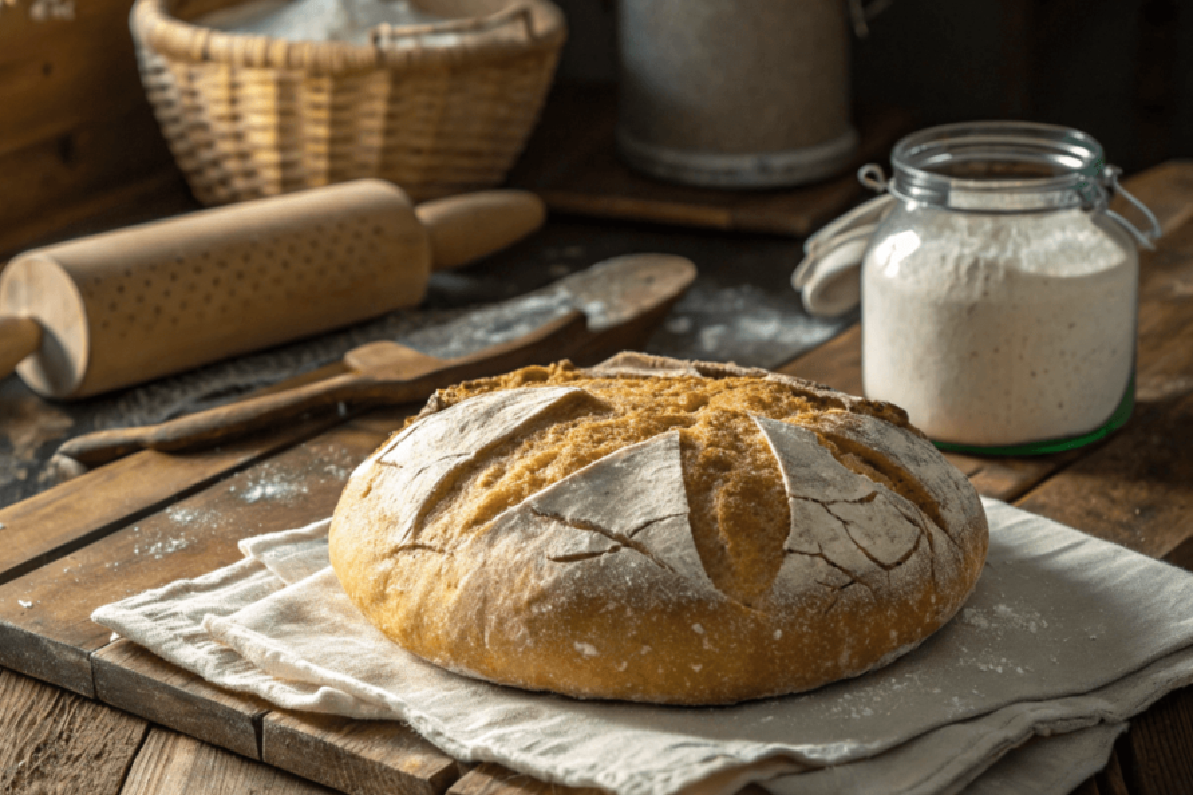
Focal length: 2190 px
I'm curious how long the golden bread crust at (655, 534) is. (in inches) 9.3 in
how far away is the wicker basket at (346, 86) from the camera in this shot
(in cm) 124.0 cm
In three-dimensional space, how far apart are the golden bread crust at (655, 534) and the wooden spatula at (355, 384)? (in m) 0.273 m
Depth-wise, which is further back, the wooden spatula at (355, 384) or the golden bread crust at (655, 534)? the wooden spatula
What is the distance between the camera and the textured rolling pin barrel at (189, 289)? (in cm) 110.4 cm
